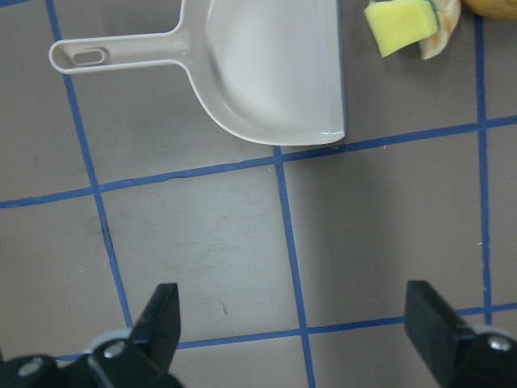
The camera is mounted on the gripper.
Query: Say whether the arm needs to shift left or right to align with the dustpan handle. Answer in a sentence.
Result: That's left.
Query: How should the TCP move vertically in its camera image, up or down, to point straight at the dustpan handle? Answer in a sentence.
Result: Shift up.
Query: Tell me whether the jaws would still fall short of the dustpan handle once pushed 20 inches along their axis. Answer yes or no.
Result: No.
